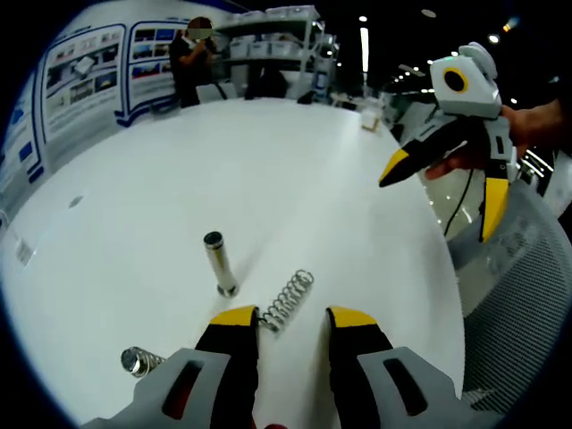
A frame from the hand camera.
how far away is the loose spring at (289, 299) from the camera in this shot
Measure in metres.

approximately 0.132 m

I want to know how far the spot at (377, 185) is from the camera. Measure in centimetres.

approximately 29.5 cm

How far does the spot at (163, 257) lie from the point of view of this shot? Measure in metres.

approximately 0.145 m

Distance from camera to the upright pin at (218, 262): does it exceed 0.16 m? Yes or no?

no

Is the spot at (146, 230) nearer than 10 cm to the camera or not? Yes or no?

no

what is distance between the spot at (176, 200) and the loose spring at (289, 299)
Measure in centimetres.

approximately 18.2 cm

